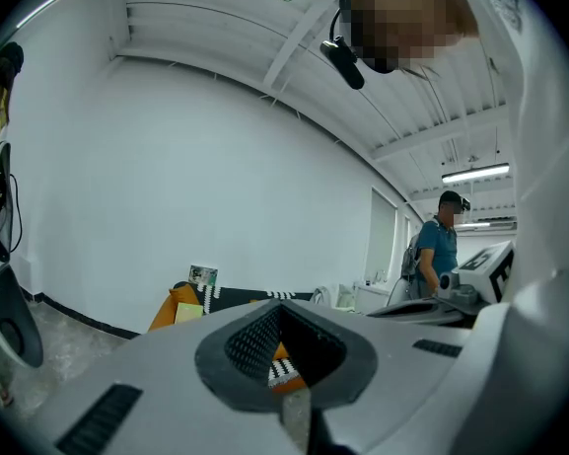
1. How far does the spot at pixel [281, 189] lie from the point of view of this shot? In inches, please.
57.3 inches.
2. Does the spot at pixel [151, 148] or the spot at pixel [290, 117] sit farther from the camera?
The spot at pixel [290, 117].
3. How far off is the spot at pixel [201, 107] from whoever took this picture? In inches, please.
44.1 inches.
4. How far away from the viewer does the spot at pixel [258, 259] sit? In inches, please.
51.0 inches.
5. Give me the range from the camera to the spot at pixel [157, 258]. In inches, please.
36.2 inches.
